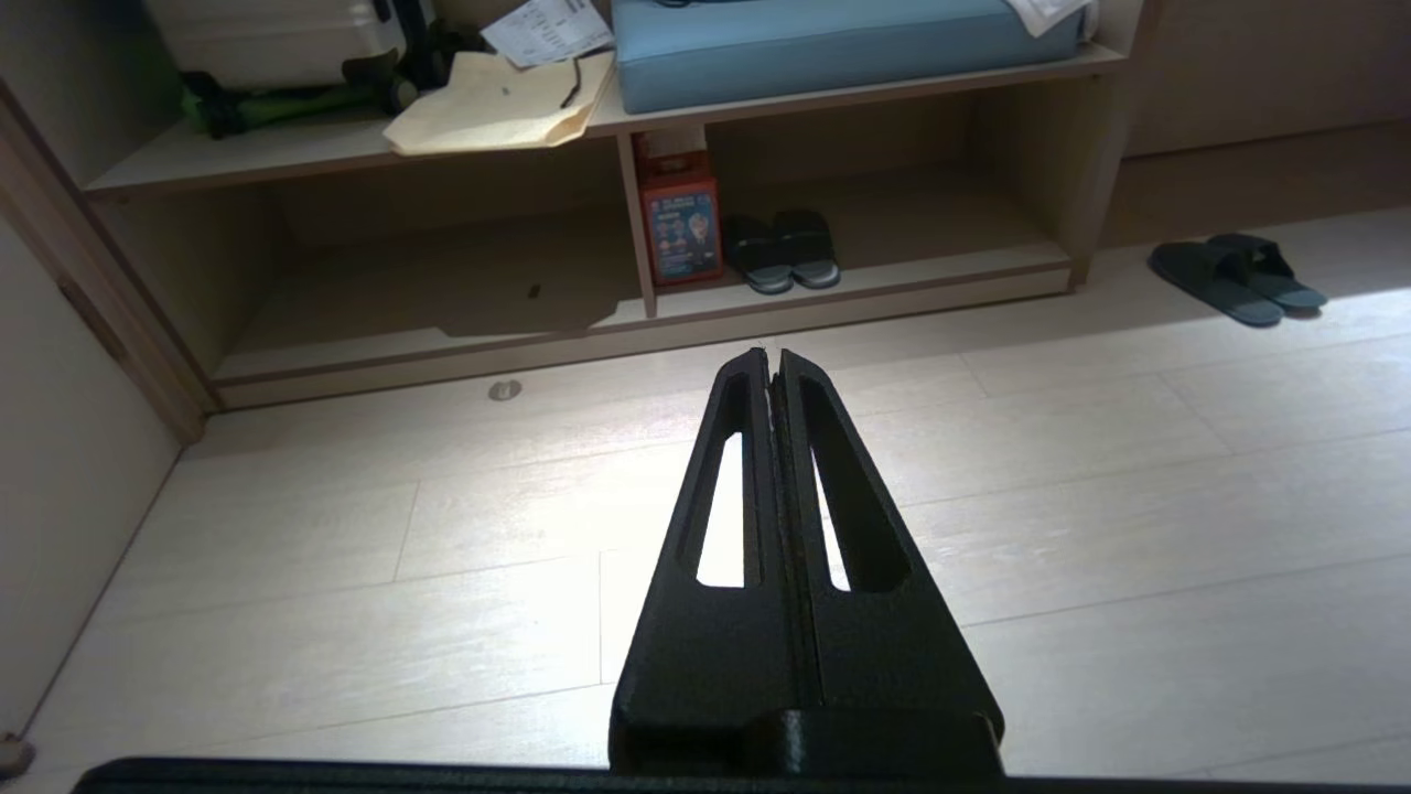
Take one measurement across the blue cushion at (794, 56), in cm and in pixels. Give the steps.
Actual size ≈ 70.5 cm
Opposite edges: (617, 56), (1072, 56)
Apparent size = 1072 − 617 = 455 px
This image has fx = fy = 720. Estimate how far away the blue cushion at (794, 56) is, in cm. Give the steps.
Depth = focal length × actual size / apparent size = 720 × 70.5 / 455 = 111.6 cm
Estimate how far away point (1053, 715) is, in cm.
77.3
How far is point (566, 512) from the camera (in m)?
1.060
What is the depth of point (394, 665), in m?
0.897
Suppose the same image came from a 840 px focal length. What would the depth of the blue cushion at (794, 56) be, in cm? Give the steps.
Depth = focal length × actual size / apparent size = 840 × 70.5 / 455 = 130.2 cm
